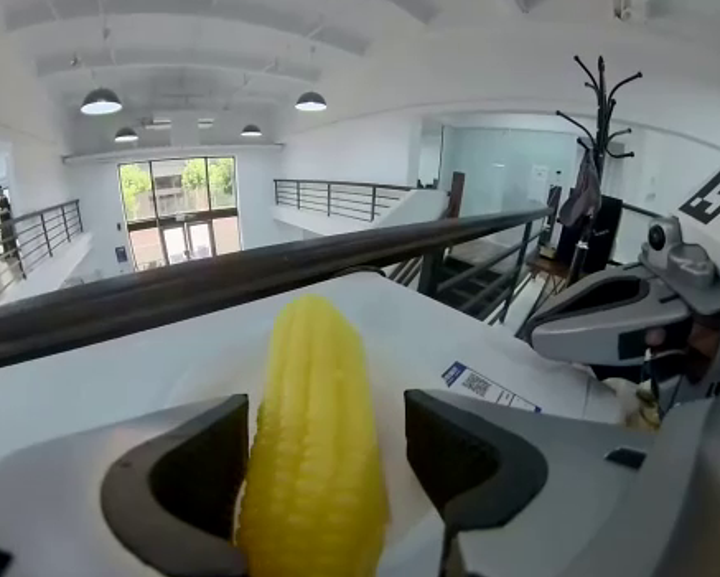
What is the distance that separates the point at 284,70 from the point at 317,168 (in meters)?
2.309

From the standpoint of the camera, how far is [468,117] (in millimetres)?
4080

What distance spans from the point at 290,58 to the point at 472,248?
16.111 ft

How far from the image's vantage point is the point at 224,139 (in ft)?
16.461

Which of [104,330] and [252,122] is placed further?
[252,122]

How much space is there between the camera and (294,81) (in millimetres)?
4172

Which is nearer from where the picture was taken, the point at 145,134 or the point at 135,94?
the point at 135,94

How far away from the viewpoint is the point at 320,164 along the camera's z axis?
17.749 feet

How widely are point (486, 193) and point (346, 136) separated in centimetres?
318.8

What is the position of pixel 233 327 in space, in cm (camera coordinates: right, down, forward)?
(-10.7, 3.4, 19.5)

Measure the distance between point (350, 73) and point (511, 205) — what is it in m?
4.173

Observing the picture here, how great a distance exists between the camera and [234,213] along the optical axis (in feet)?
20.255

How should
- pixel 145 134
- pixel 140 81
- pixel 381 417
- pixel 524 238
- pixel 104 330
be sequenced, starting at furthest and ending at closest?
pixel 145 134 > pixel 140 81 > pixel 524 238 > pixel 104 330 > pixel 381 417

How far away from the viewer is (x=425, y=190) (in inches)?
131.37

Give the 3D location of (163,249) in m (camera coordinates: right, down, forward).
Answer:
(-5.092, -0.979, 5.316)

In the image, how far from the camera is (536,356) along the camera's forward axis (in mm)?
190

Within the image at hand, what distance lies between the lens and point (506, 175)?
14.755 feet
